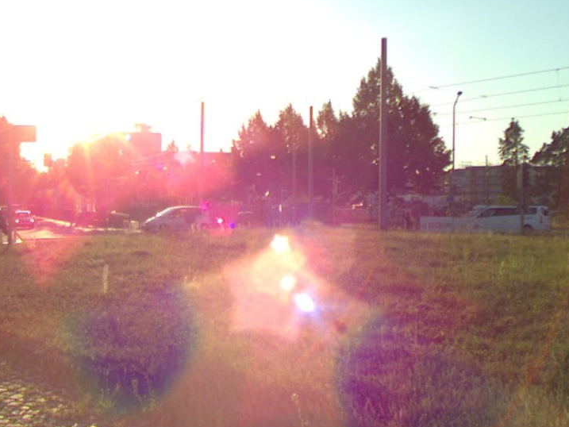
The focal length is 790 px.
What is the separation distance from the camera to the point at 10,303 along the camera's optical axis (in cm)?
908

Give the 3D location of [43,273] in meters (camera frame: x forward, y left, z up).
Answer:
(12.95, 4.05, -0.98)

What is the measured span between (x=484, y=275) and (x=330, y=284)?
237 cm

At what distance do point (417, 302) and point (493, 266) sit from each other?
500 cm

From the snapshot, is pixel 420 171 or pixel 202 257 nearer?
pixel 202 257

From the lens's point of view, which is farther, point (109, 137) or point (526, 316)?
point (109, 137)

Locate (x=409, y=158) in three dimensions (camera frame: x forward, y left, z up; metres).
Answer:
(70.10, -10.46, 4.70)

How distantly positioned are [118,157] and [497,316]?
2697 inches

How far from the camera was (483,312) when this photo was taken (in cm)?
849

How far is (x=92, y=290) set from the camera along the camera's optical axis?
1040 cm

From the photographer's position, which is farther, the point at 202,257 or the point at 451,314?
the point at 202,257

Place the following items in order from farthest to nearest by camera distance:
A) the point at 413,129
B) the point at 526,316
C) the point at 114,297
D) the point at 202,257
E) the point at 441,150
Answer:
the point at 441,150 > the point at 413,129 > the point at 202,257 > the point at 114,297 > the point at 526,316

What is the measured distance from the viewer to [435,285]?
1124 centimetres

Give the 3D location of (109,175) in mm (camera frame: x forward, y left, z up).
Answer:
(73590, 16562, 3551)

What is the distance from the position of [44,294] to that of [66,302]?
3.00 feet

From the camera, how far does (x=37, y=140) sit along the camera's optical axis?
19470 millimetres

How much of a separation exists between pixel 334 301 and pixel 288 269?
319cm

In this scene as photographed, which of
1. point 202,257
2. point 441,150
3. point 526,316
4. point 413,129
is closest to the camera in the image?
point 526,316

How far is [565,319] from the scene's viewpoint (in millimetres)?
8298

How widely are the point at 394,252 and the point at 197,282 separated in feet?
24.4

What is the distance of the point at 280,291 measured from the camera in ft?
35.3

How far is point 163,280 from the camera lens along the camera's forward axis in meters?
11.2

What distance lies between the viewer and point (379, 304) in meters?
9.30
